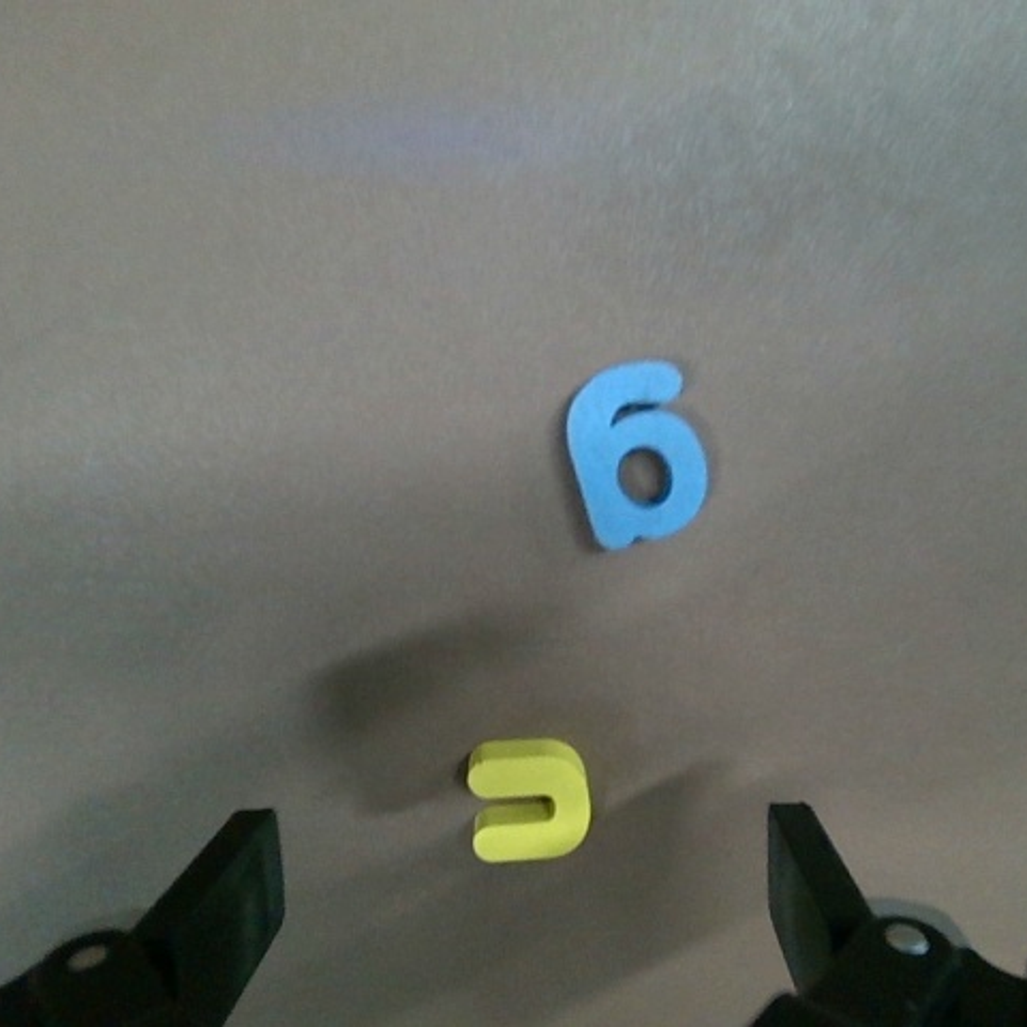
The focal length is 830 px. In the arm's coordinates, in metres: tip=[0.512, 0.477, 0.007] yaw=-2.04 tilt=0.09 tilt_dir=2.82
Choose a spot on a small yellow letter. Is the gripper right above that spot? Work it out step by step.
Small yellow letter: pixel (527, 801)
Spot straight below the gripper: (526, 804)
Gap right in the picture ≈ 0.000 m
Gap up in the picture ≈ -0.002 m
Picture right, in the arm's axes = (cos(yaw), sin(yaw)) = (cos(-2.04), sin(-2.04)) = (-0.452, -0.892)
Picture up, in the arm's axes = (-sin(yaw), cos(yaw)) = (0.892, -0.452)
Move = gap right × picture right + gap up × picture up = 0.000 × (-0.452, -0.892) + (-0.002) × (0.892, -0.452) = (-0.002, 0.001) m
New position = tip + move = (0.512, 0.477) + (-0.002, 0.001) = (0.510, 0.478) m
Length of the move = √((-0.002)² + 0.001²) = 0.002 m
Lined up (within 0.02 m)? 0.002 < 0.02, so yes
